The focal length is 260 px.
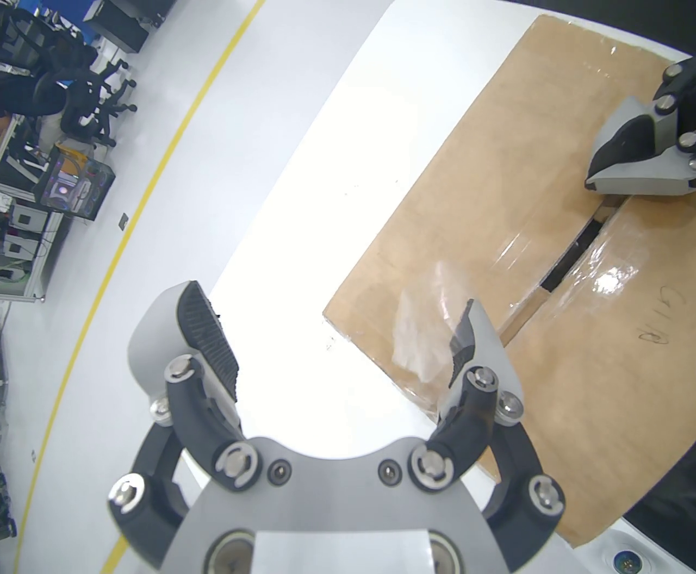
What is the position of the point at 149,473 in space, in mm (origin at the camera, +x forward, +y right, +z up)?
(68, -53, -51)

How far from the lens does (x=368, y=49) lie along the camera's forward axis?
0.439m

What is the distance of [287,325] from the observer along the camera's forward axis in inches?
17.63

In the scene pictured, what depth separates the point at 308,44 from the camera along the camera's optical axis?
135.3 cm

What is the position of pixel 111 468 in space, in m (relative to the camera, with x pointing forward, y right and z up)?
(1.666, -1.579, -1.246)

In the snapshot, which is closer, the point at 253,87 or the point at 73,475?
the point at 253,87

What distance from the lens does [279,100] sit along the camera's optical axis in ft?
4.559

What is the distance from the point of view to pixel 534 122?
0.589 ft

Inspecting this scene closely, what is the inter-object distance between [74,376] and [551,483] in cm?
307.9

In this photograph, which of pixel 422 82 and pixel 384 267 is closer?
pixel 384 267

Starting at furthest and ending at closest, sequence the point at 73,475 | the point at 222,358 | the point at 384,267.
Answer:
the point at 73,475, the point at 384,267, the point at 222,358

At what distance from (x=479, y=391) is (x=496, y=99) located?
0.228 metres

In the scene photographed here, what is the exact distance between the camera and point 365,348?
216mm

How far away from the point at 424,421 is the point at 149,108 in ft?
9.521

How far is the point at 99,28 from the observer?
210.6 centimetres

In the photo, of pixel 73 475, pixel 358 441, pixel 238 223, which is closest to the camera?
pixel 358 441

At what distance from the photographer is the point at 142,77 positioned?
217.8 cm

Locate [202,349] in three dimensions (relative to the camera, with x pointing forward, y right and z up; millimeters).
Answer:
(88, -47, -21)

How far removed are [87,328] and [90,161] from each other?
137.3cm

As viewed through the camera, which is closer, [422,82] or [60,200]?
[422,82]

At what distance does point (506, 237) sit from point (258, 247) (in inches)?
16.45

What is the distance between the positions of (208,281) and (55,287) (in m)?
2.308

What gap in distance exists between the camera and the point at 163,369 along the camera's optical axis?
0.081 m
